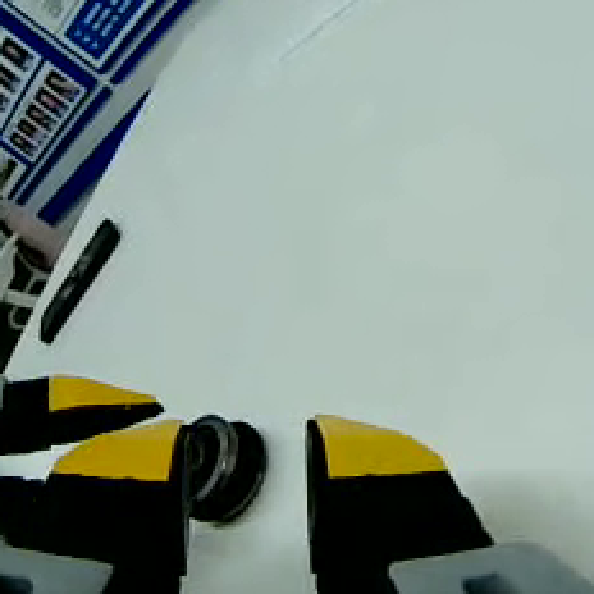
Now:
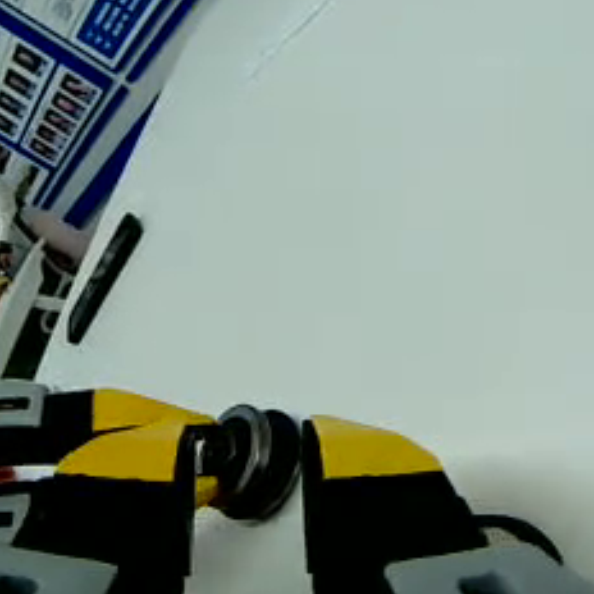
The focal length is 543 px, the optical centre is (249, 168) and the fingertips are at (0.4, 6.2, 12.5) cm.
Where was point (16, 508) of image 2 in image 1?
out of view
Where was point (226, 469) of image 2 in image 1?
[195, 475]
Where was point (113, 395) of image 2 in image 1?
[67, 381]
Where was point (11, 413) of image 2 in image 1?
out of view
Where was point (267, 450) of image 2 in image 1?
[233, 458]
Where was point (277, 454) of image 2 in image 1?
[242, 462]
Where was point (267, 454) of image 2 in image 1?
[233, 462]
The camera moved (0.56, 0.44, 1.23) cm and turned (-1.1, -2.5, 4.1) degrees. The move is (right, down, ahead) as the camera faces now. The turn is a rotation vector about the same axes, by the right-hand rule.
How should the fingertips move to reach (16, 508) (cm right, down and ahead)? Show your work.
Same point in image 1: out of view, so can't triangulate
Depth ≈ 15.6 cm
Right of the camera ≈ -8.5 cm
Down from the camera ≈ 12.4 cm
Offset = (right, down, depth) - fingertips = (-8.5, 12.4, 15.6) - (0.4, 6.2, 12.5) = (-8.9, 6.2, 3.1) cm
Is that point where the fingertips would close? no
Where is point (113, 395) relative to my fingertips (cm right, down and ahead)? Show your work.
Same point in image 1: (67, 381)
Lens distortion: too large to triangulate
Depth ≈ 19.3 cm
Right of the camera ≈ -5.2 cm
Down from the camera ≈ 8.8 cm
Offset = (right, down, depth) - fingertips = (-5.2, 8.8, 19.3) - (0.4, 6.2, 12.5) = (-5.6, 2.6, 6.8) cm
Is that point where the fingertips would close? no
